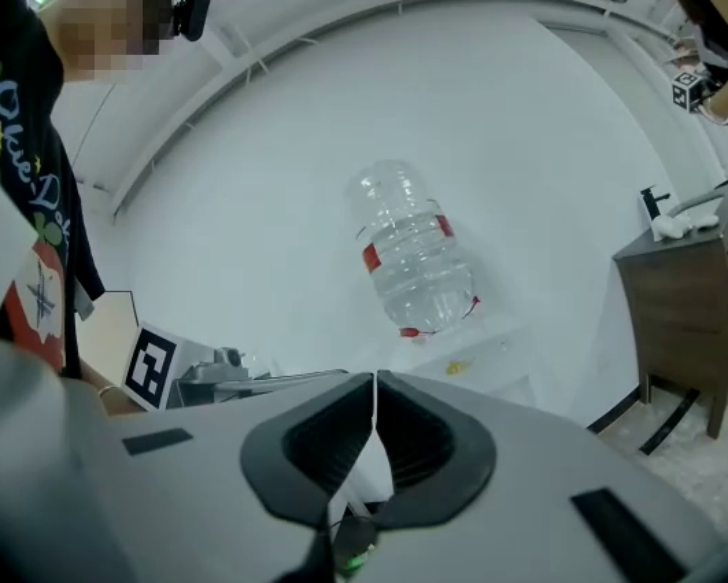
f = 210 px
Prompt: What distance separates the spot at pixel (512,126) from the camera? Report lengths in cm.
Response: ~57.8 cm

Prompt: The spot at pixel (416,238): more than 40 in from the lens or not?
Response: no

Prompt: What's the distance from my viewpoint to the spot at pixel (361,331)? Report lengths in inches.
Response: ~29.7 in

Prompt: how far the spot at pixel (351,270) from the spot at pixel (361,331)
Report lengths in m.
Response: ~0.223 m

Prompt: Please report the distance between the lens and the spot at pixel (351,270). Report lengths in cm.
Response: ~75.7 cm

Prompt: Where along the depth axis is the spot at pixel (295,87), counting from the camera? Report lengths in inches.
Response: ~32.7 in

